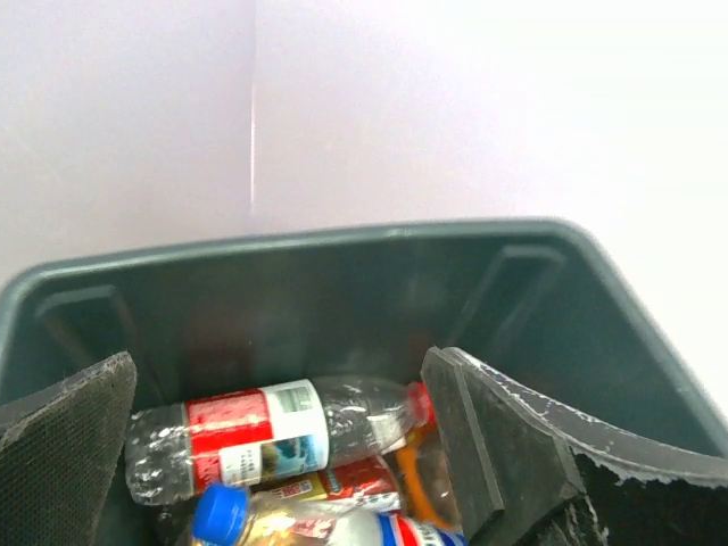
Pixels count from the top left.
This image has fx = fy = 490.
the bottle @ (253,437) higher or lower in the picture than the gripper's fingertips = lower
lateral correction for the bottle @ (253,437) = left
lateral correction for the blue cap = left
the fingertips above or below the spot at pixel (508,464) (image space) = above
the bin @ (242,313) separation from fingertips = 147 millimetres
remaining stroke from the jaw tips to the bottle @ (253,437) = 56 millimetres
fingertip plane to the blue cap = 11 millimetres
